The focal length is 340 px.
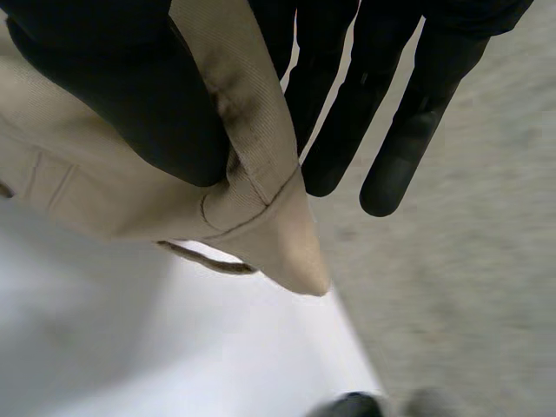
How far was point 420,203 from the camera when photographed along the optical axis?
1.929 feet

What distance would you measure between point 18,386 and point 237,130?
0.611 feet

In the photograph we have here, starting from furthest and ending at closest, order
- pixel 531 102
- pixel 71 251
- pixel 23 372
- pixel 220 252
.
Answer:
pixel 531 102, pixel 220 252, pixel 71 251, pixel 23 372

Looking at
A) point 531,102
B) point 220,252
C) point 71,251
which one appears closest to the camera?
point 71,251

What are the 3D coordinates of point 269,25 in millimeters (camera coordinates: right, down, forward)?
(-2, -63, 119)

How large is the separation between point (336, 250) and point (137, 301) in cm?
45.3

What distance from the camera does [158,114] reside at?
2.80 inches

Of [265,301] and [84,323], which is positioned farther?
[265,301]

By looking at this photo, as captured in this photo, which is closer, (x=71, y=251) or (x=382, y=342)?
(x=71, y=251)

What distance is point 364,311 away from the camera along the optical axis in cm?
62.1

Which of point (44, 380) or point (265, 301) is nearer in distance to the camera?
point (44, 380)

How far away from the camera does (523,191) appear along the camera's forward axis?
20.46 inches

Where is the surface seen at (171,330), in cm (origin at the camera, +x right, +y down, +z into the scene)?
(-8.2, 9.9, 26.9)

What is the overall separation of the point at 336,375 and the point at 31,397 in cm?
37.1

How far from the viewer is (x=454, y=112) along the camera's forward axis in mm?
571

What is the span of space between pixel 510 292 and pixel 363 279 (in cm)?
22.5

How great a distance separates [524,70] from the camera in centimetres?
52.9

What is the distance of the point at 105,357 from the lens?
0.713 feet

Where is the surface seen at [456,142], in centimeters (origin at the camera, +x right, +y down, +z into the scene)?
(30.2, -10.4, 56.7)

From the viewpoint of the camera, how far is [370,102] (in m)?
0.137

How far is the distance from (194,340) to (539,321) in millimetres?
510

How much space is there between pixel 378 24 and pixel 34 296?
0.753ft

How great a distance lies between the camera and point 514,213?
523 mm
